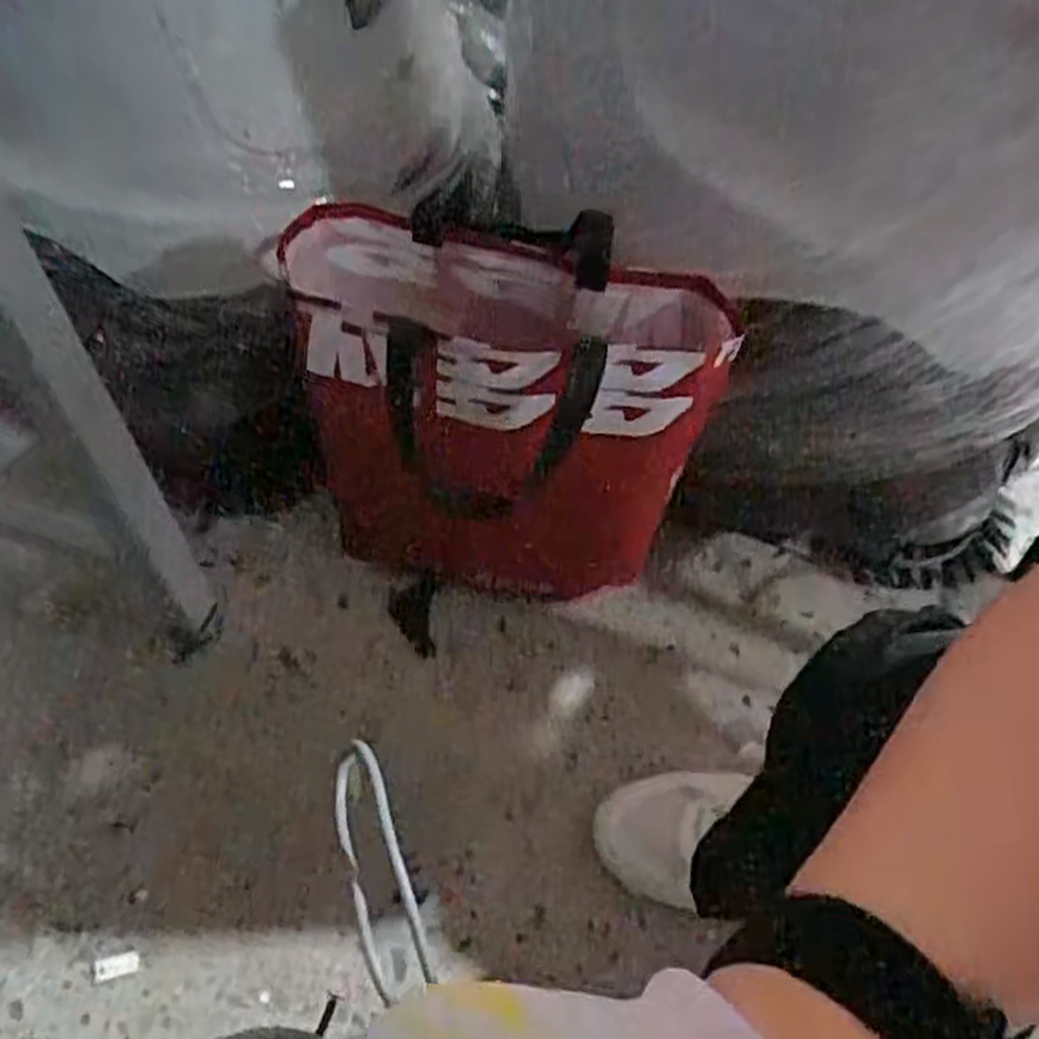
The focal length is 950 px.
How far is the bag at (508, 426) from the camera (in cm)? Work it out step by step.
Edges: (297, 342), (742, 342)
Physical span ≈ 38.4 cm
Span in pixels = 742 − 297 = 445 px
Distance = focal length × physical span / span in pixels = 950 × 38.4 / 445 = 82.0 cm
